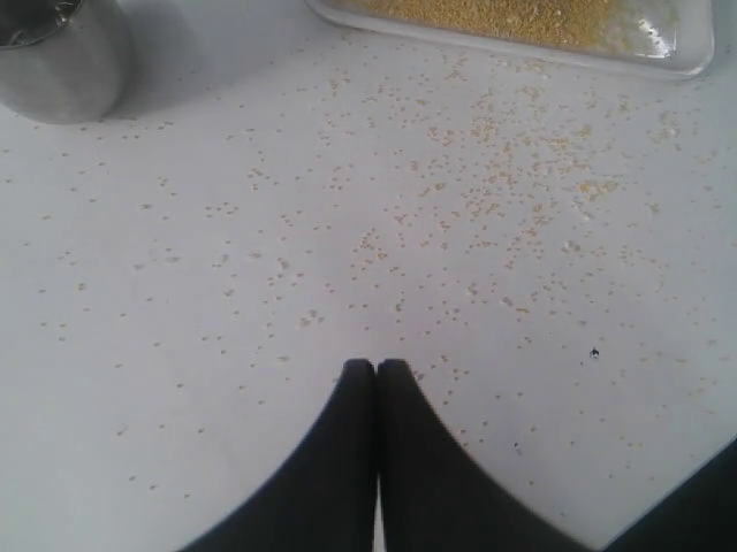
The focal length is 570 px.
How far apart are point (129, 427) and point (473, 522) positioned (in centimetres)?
24.0

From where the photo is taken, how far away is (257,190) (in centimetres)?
30.6

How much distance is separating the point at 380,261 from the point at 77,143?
0.560 ft

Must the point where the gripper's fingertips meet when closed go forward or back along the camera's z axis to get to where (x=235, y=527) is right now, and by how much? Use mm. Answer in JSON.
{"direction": "back", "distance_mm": 57}

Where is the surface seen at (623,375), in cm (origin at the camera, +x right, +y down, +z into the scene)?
(13.3, 6.5, 29.6)

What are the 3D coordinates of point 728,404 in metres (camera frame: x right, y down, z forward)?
(0.187, 0.080, 0.297)

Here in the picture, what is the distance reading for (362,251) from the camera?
0.30 metres

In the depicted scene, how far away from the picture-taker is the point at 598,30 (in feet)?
1.17

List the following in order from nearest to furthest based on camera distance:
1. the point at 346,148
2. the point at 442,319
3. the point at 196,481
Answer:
the point at 196,481, the point at 442,319, the point at 346,148

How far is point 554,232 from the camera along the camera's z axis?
0.32 meters

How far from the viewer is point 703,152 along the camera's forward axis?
1.133 feet

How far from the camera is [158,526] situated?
25.2cm

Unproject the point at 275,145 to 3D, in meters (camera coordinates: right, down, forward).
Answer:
(-0.050, -0.059, 0.314)

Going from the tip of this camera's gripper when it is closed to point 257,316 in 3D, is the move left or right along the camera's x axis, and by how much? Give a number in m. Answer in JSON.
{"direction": "left", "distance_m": 0.057}

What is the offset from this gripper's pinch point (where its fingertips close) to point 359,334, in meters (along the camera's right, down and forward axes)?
(-0.005, 0.011, 0.169)

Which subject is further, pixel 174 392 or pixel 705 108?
pixel 705 108

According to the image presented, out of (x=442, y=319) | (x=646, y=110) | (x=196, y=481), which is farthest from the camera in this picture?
(x=646, y=110)

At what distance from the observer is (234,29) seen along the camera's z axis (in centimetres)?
33.0

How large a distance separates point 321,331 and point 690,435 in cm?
19.3

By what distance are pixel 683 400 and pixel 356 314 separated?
174mm

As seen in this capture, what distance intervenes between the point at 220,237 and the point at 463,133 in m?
0.15

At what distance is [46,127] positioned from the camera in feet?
0.98

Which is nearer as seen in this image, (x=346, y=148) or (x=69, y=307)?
(x=69, y=307)

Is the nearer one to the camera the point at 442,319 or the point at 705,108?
the point at 442,319

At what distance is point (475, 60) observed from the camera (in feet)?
1.14

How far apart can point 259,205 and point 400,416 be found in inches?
8.96

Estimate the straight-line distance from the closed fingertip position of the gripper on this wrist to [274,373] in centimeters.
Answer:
16.8
